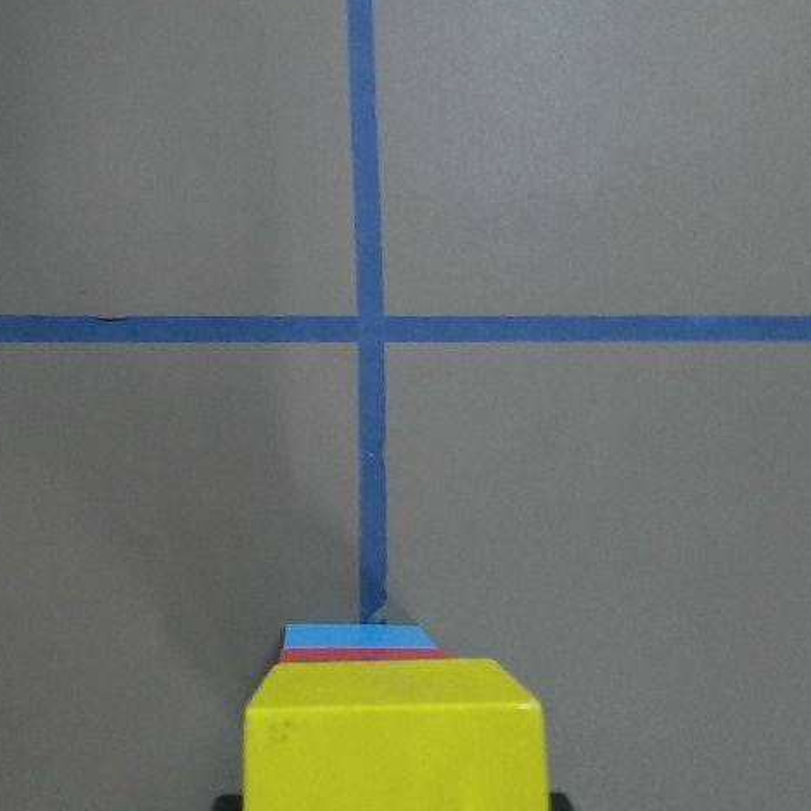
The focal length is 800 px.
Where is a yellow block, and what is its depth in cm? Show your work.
Pixel: (343, 734)
Endpoints: (246, 734), (543, 734)
Span in pixels = 543 − 246 = 297 px
Real span ≈ 5.4 cm
Distance = focal length × real span / span in pixels = 800 × 5.4 / 297 = 14.5 cm
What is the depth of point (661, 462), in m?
0.296
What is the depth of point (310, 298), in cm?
29.7
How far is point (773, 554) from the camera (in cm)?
29.4
